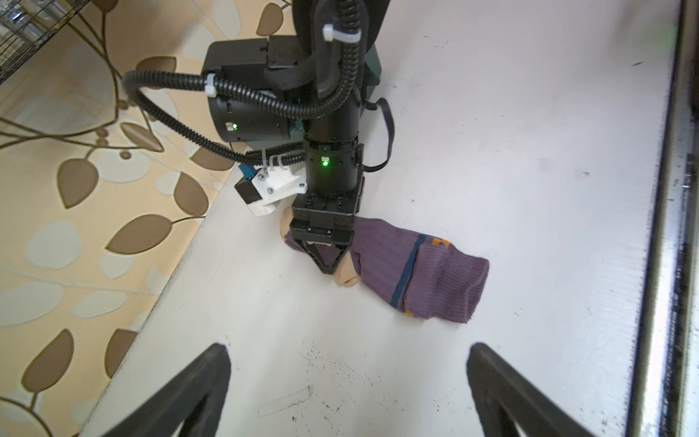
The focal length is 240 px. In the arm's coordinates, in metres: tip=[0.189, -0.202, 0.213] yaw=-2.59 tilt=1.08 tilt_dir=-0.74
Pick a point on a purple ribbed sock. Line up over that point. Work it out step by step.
Purple ribbed sock: pixel (430, 281)
Where the gripper would land: (438, 370)
Gap right in the image ≈ 0.012 m, ignoring height (the point only appears left of the landing spot because of the viewpoint)
Gap up in the image ≈ 0.078 m
Image right, in the arm's axes = (cos(yaw), sin(yaw)) = (cos(-2.59), sin(-2.59)) = (-0.852, -0.524)
Image up, in the arm's axes = (-sin(yaw), cos(yaw)) = (0.524, -0.852)
Move = gap right · image right + gap up · image up = 0.012 · (-0.852, -0.524) + 0.078 · (0.524, -0.852) = (0.031, -0.073) m
Goal = tip + move = (0.189, -0.202) + (0.031, -0.073) = (0.220, -0.275) m
Distance to move = √(0.031² + (-0.073)²) = 0.079 m
Lined up before the move (within 0.02 m)? 0.079 ≥ 0.02, so no
